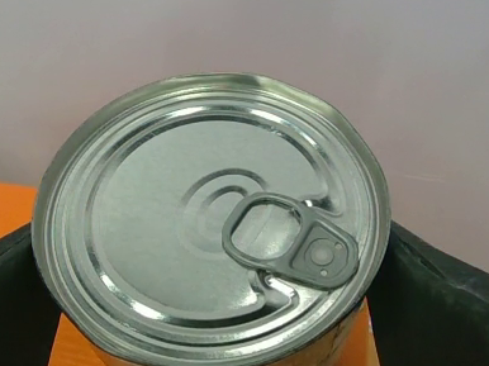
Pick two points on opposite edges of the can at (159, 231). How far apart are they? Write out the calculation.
Physical span: about 8.0 cm
Endpoints: (42, 180), (354, 316)
Span in pixels = sqrt((354 - 42)^2 + (316 - 180)^2) = 340 px
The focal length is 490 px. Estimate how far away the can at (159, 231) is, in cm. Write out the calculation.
Distance from the camera = focal length * physical span / span in pixels = 490 * 8.0 / 340 = 11.5 cm
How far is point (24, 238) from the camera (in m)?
0.115
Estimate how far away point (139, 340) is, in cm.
9.9
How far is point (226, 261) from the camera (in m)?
0.109
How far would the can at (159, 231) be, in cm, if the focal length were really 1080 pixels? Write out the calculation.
Distance from the camera = focal length * physical span / span in pixels = 1080 * 8.0 / 340 = 25.4 cm
